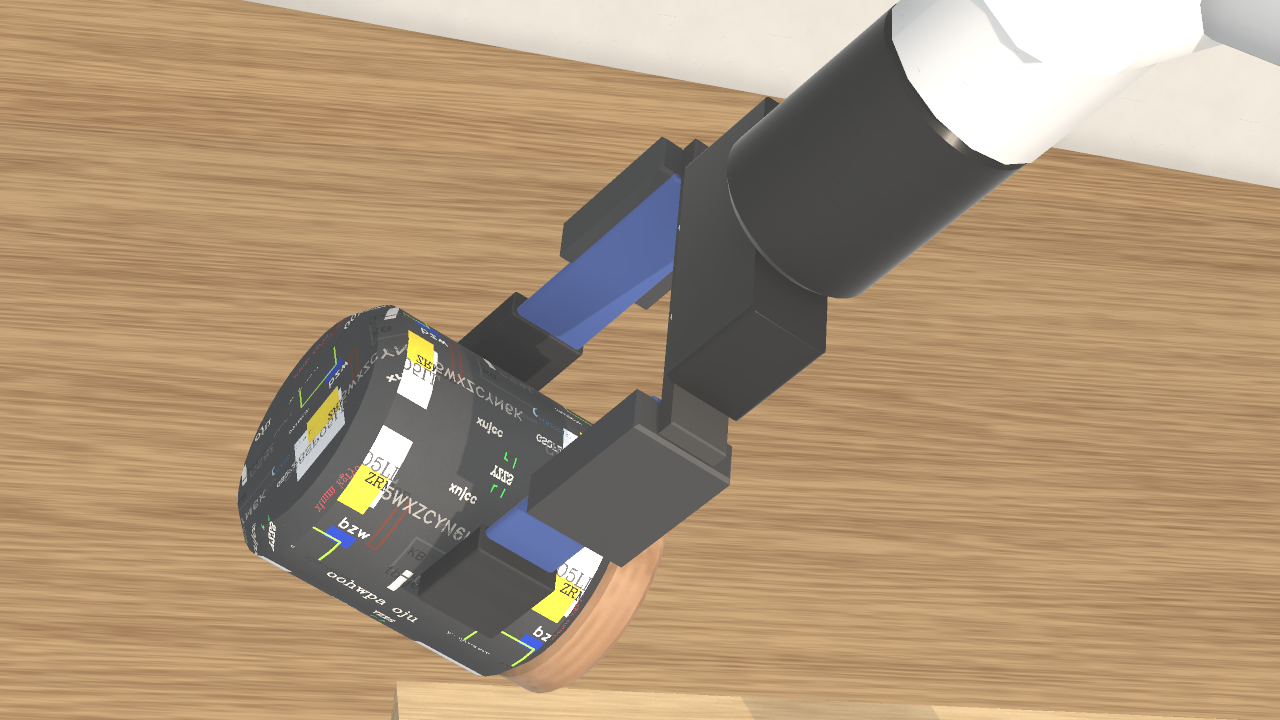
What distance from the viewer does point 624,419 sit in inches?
29.90

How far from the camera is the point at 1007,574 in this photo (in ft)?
10.169

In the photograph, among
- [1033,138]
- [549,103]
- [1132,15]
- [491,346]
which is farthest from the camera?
[549,103]

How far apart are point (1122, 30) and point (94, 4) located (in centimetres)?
337.4

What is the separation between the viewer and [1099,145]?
397.1 cm

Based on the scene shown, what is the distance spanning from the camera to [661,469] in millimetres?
764

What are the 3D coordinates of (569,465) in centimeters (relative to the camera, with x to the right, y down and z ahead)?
(-1.8, 2.7, 77.2)

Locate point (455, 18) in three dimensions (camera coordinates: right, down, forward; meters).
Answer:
(-0.245, -0.453, 3.976)

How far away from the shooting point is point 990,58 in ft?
2.307

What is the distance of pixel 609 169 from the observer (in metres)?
3.737

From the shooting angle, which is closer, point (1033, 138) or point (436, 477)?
point (1033, 138)

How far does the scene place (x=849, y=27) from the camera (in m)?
3.923

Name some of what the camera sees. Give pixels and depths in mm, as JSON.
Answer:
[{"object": "jar", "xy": [418, 483], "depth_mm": 814}]

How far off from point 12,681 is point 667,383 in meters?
2.050

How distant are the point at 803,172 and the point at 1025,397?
2.703m

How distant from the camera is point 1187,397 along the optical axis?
3.467 metres

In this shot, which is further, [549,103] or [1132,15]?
[549,103]

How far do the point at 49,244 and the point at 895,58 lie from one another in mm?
2757
